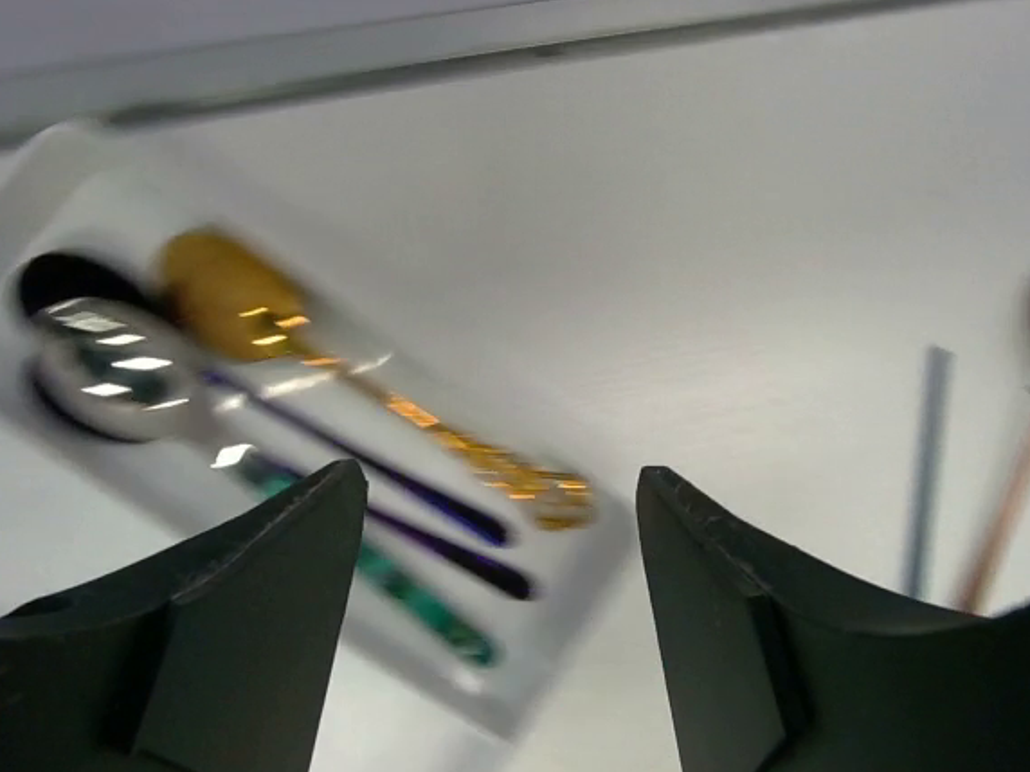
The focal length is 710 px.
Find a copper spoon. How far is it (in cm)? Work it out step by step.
Location: (236, 305)
Edges: (163, 251), (562, 528)
Apparent size = √((562 − 163)² + (528 − 251)²) = 486 px
Physical size ≈ 20.2 cm
Distance from the camera = focal length × physical size / apparent size = 710 × 20.2 / 486 = 29.5 cm
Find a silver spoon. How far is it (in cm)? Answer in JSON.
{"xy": [116, 369], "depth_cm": 27.8}
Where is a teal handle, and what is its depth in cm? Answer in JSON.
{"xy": [260, 472], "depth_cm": 28.5}
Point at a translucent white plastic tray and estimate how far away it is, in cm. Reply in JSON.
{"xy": [420, 727], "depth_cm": 29.2}
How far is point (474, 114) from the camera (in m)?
0.310
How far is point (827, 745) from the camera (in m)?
0.060
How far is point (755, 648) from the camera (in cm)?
7.6
